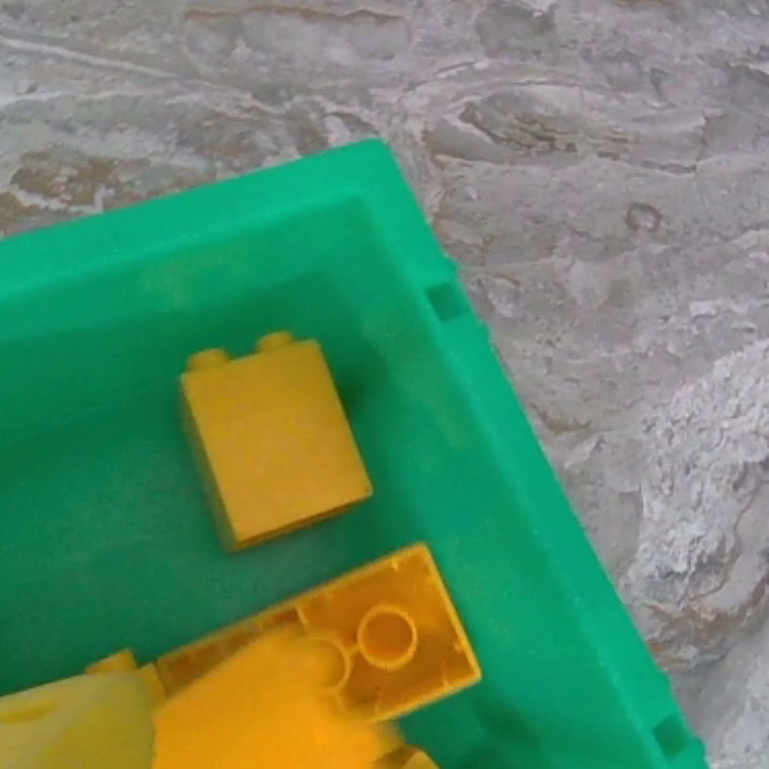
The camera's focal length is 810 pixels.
- As seen in the picture, which way should the gripper move horizontally to close the gap between itself and the yellow brick @ (264, 415)?
= left
- The green bin @ (3, 522) stays where it is. Does the yellow brick @ (264, 415) need to be moved left or right to reach it?
= left
